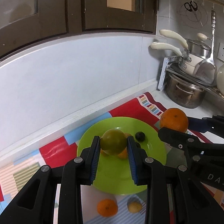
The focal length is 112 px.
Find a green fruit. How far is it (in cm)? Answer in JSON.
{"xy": [113, 144], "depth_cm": 10.8}
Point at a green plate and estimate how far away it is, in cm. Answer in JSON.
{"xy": [156, 151], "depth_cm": 25.3}
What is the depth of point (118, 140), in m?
0.110
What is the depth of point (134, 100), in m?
0.403
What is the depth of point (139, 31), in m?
0.350
